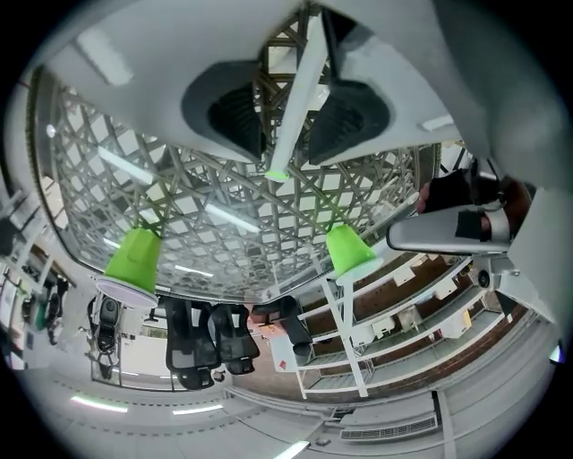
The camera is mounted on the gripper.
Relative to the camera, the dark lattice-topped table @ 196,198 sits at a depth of 5.2 in.
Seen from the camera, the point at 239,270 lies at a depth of 10.5 in.
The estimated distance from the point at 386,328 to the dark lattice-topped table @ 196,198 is 79.6 in.
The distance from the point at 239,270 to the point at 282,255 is 3.8 in.
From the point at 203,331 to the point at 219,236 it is 51.9 in.
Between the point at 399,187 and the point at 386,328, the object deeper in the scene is the point at 386,328.
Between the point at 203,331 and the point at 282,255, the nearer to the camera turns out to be the point at 282,255.
